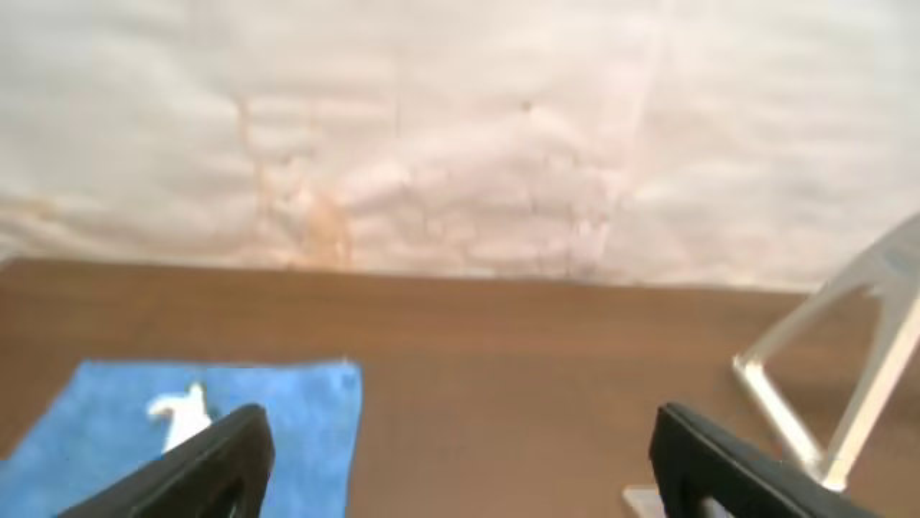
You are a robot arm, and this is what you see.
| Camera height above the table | 0.409 m |
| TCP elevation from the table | 0.324 m |
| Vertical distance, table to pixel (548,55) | 0.299 m |
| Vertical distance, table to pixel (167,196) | 0.099 m |
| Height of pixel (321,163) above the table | 0.153 m |
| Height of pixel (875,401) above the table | 0.110 m |
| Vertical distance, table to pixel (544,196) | 0.130 m |
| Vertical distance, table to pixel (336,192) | 0.116 m |
